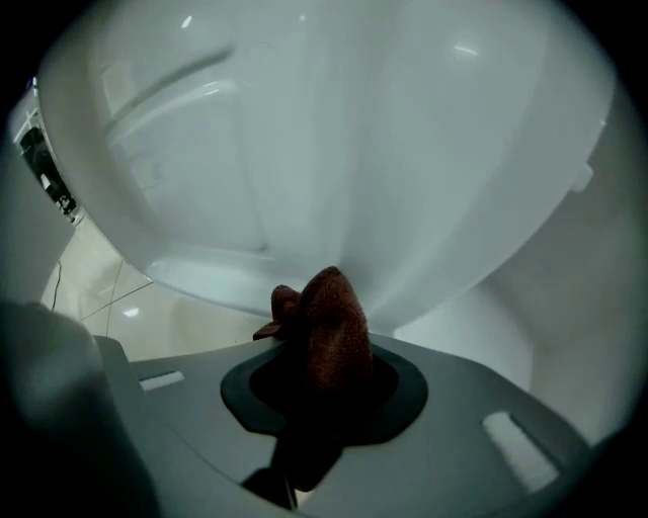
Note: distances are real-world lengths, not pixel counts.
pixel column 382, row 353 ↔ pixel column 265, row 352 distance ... 6.2 centimetres
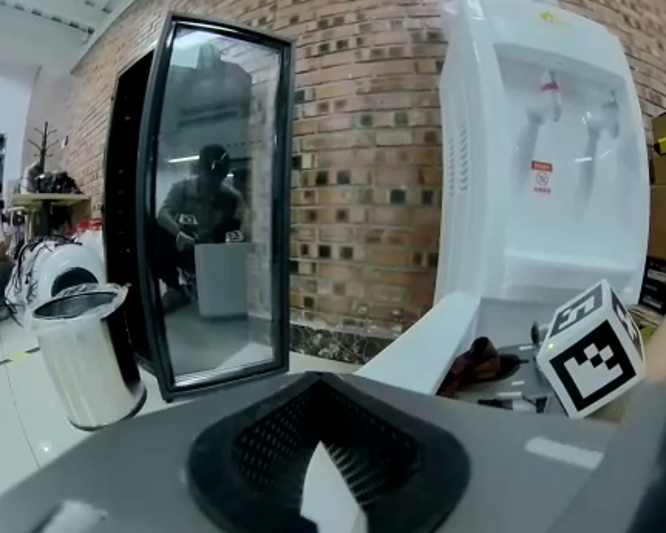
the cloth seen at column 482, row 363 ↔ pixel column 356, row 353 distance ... 60.8 centimetres
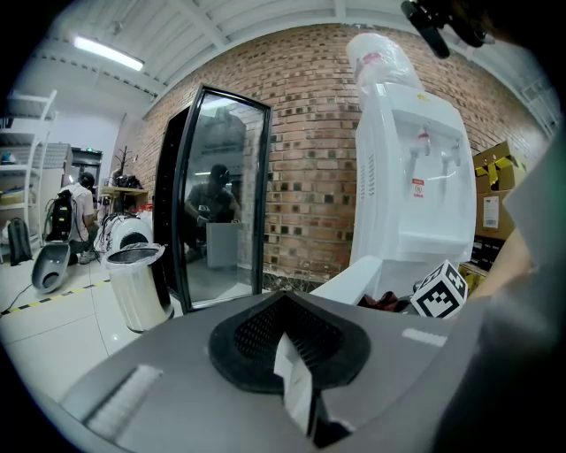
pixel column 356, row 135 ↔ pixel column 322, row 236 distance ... 49.4 centimetres
